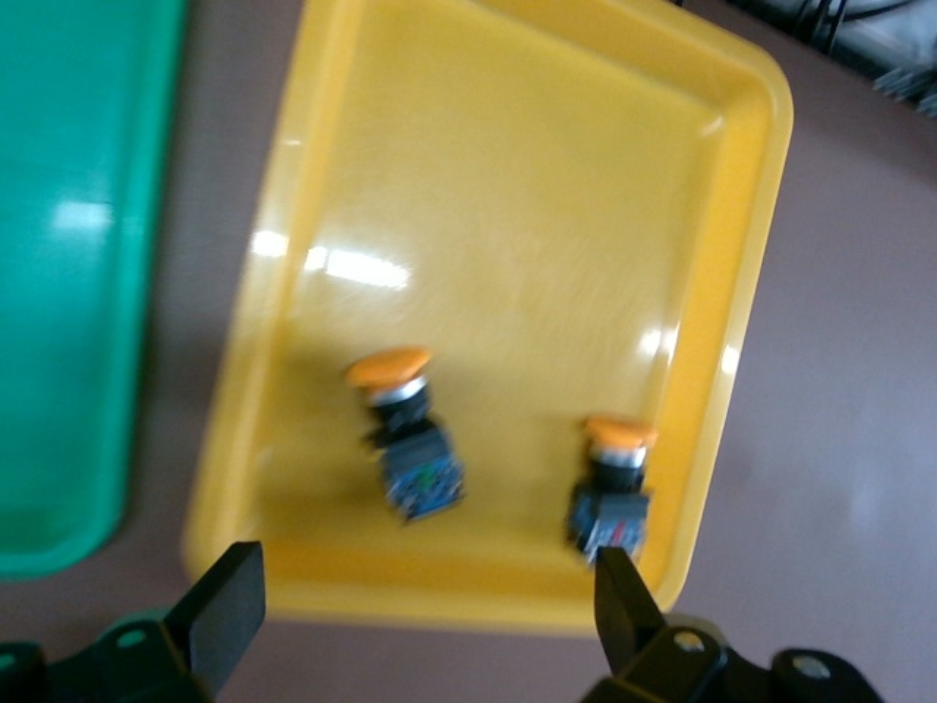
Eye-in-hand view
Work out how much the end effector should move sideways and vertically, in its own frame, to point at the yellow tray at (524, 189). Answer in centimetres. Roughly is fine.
right: 4 / up: 13
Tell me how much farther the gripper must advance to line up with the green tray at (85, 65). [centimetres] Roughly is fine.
10
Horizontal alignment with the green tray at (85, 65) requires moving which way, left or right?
left
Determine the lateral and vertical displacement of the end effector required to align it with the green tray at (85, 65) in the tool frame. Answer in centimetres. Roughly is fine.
left: 15 / up: 17
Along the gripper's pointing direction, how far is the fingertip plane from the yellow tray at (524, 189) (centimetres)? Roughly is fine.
16
